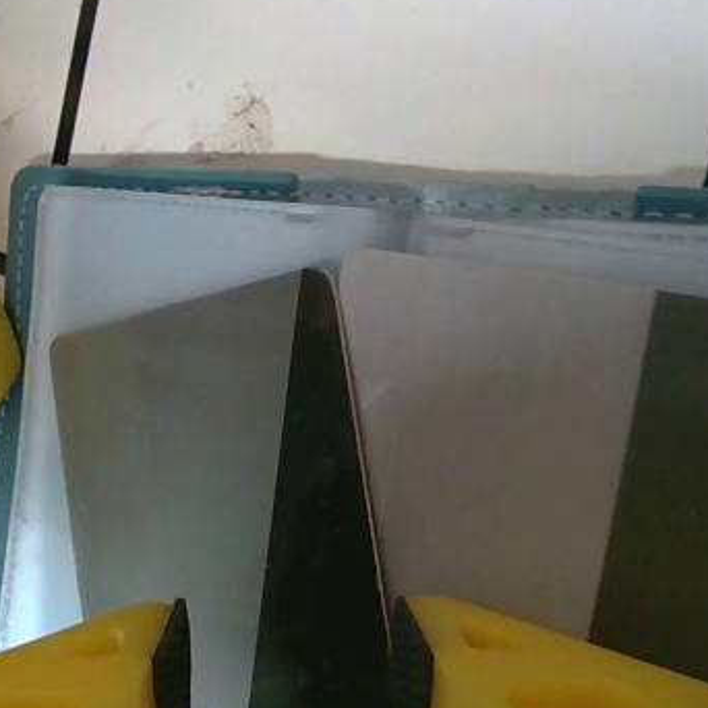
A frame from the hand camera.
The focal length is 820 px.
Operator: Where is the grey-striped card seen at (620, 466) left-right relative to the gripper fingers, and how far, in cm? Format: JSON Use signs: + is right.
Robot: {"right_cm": 3.4}
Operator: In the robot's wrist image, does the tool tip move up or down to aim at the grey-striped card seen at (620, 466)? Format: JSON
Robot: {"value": "up"}
